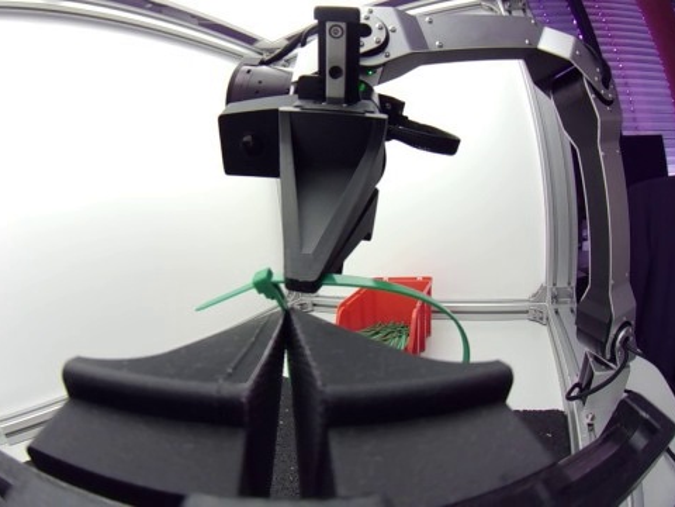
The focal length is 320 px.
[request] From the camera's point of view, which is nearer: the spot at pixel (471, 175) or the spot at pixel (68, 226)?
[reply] spot at pixel (68, 226)
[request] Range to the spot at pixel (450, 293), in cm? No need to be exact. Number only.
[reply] 77
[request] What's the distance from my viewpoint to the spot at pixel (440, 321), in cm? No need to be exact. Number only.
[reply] 74
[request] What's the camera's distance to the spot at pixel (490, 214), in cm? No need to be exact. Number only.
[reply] 69
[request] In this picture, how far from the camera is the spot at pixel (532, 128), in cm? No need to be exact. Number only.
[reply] 60
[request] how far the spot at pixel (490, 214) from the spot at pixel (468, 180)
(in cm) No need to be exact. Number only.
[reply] 9
